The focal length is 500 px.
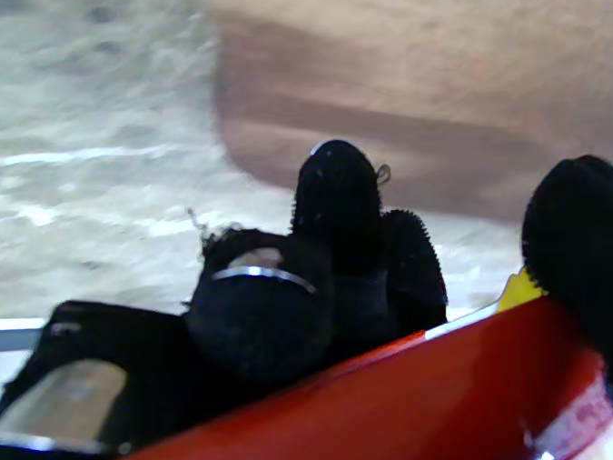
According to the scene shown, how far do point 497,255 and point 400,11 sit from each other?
24.9 cm

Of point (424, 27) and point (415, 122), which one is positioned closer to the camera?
point (424, 27)

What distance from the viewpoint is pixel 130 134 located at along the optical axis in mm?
198

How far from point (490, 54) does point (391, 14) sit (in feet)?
0.129

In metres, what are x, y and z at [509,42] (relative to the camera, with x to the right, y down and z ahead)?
(0.064, -0.059, 0.155)

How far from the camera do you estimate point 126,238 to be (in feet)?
0.912

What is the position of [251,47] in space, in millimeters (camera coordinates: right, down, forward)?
(-16, -53, 150)

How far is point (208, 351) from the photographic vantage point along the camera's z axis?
0.074 meters

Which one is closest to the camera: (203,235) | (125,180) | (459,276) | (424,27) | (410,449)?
(410,449)

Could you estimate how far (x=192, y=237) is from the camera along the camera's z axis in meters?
0.284

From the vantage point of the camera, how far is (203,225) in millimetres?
272

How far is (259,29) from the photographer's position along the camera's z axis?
0.144 metres

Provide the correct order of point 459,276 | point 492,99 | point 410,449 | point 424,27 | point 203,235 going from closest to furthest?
point 410,449, point 424,27, point 492,99, point 203,235, point 459,276

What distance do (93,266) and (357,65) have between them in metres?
0.216

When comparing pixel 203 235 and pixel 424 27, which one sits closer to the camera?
pixel 424 27

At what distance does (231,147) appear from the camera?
0.204m

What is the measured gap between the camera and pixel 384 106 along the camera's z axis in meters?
0.180

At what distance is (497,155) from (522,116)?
27 millimetres

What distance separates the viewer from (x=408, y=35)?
0.149m

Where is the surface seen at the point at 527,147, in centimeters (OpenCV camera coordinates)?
(9.7, -3.6, 21.3)

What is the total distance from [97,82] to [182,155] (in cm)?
4.8

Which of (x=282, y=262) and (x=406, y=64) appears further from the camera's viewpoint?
(x=406, y=64)

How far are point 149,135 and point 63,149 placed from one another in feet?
0.113
